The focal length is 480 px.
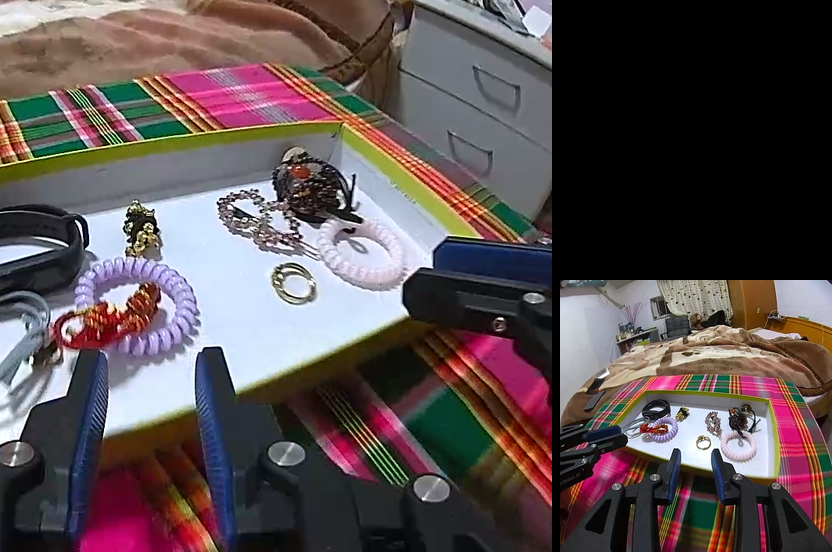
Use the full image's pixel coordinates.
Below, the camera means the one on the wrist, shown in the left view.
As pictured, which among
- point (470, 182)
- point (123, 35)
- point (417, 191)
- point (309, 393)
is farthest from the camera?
point (123, 35)

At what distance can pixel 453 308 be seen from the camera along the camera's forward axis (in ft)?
0.519

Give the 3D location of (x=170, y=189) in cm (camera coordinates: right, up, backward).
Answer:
(-6.0, 5.0, -27.1)

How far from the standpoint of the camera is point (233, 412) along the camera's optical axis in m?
0.097

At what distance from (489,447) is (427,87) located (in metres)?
0.837

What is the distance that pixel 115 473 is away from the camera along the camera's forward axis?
15.3cm

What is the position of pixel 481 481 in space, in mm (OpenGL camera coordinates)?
(98, -92, -190)

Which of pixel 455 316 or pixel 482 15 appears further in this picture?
pixel 482 15

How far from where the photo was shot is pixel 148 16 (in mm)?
683

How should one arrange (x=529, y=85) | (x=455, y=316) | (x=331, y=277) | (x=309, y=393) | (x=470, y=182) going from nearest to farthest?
1. (x=455, y=316)
2. (x=309, y=393)
3. (x=331, y=277)
4. (x=470, y=182)
5. (x=529, y=85)

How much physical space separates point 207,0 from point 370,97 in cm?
36.8

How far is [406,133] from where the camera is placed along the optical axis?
426mm

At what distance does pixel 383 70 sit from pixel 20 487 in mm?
963

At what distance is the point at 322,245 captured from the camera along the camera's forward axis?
262 millimetres

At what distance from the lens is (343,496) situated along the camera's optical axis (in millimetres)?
73

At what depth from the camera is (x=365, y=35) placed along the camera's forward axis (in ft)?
2.604

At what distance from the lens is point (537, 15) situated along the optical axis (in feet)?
2.771

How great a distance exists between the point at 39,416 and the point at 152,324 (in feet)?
0.384

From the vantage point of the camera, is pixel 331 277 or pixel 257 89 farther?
pixel 257 89

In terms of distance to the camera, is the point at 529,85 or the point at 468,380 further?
the point at 529,85

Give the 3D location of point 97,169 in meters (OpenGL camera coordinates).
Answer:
(-0.094, 0.057, -0.239)

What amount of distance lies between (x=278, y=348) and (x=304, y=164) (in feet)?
0.373

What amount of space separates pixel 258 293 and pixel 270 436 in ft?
0.475
